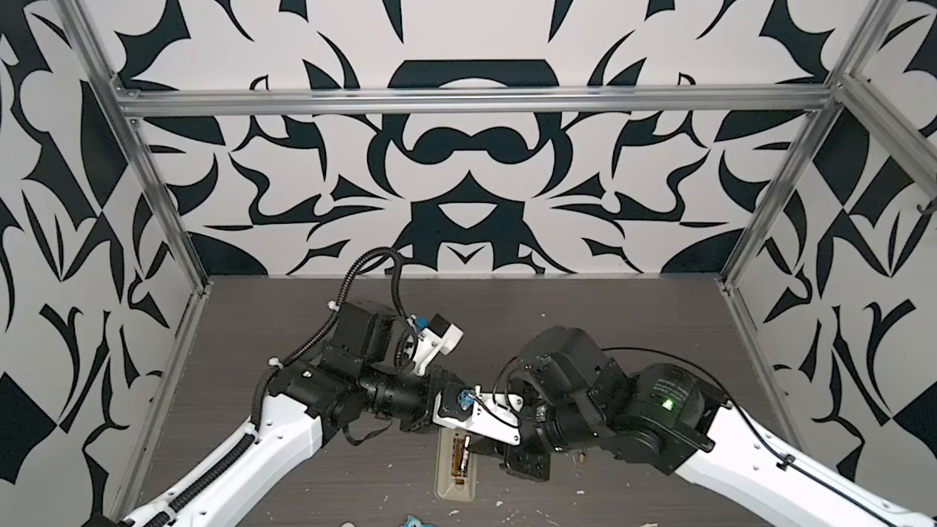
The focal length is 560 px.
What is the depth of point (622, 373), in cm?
51.5
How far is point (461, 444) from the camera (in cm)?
67.9
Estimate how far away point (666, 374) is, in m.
0.480
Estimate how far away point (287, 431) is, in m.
0.528
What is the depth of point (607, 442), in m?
0.488
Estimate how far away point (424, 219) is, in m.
1.163
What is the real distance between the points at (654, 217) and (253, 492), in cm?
99.9
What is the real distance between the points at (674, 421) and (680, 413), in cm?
1.1
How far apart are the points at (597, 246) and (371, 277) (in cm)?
50.4
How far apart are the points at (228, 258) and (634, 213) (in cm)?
87.0
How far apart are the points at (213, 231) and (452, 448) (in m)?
0.788
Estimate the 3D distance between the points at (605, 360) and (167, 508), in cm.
38.4
